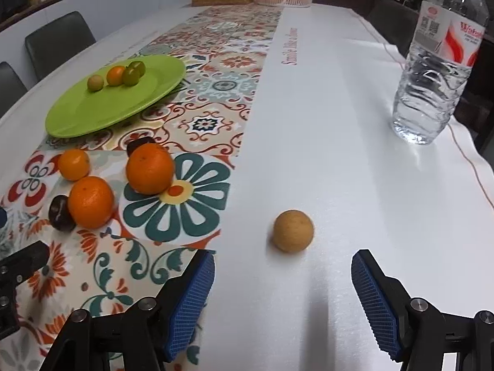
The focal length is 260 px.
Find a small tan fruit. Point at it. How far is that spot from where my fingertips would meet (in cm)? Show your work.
Where the fingertips would meet: at (285, 254), depth ≈ 12.9 cm
Small tan fruit: at (293, 231), depth ≈ 15.0 cm
Ahead = object depth − fingertip depth = 15.0 − 12.9 = 2.1 cm
Right of the fingertips ≈ 0.5 cm
Down from the fingertips ≈ -0.8 cm
Straight-line distance = √(ahead² + right² + down²) = √(2.1² + 0.5² + (-0.8)²) = 2.3 cm
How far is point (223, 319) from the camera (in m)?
0.13
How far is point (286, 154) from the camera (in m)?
0.23
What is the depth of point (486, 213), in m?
0.20
